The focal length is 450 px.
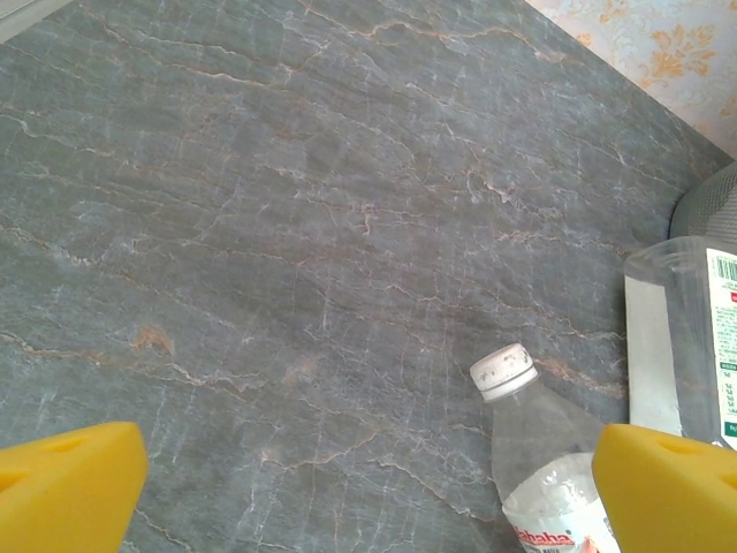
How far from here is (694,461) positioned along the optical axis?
73mm

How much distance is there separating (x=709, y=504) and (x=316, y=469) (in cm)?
18.8

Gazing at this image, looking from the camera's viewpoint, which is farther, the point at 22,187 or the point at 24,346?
the point at 22,187

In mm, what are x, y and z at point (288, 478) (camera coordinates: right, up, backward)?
(-36, -98, -221)

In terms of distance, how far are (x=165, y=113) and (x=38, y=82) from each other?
6.7cm

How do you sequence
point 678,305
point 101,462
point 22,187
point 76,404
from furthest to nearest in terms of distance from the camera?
point 678,305 > point 22,187 > point 76,404 > point 101,462

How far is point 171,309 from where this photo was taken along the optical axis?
0.231 meters

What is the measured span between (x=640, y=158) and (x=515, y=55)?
0.463ft

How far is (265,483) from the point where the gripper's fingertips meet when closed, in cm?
14.7

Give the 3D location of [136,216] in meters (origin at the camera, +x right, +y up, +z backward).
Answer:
(-0.122, 0.033, -0.242)

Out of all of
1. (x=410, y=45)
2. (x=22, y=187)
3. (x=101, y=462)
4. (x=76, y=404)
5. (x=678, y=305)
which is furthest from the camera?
(x=410, y=45)

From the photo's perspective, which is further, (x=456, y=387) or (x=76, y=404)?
(x=456, y=387)

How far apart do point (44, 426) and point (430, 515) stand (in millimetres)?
189

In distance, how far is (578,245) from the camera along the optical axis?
1.089ft

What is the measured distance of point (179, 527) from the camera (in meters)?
0.200

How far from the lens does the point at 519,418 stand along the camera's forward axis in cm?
22.0

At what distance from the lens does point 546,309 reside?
0.994ft

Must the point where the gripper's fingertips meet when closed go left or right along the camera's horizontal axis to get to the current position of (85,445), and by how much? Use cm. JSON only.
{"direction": "left", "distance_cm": 4.9}

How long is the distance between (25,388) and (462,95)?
0.333m

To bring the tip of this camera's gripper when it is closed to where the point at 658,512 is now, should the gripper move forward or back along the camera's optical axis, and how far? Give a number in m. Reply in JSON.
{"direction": "back", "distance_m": 0.018}

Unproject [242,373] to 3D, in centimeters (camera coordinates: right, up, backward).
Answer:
(-6.1, -4.9, -23.1)

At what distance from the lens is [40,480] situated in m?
0.066

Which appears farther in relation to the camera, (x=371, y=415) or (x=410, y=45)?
(x=410, y=45)

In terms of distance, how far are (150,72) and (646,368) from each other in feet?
1.167

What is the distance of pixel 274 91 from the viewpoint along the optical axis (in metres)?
0.298

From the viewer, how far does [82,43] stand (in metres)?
0.268

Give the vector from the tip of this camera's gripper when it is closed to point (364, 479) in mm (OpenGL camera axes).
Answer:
(0, -69, -137)
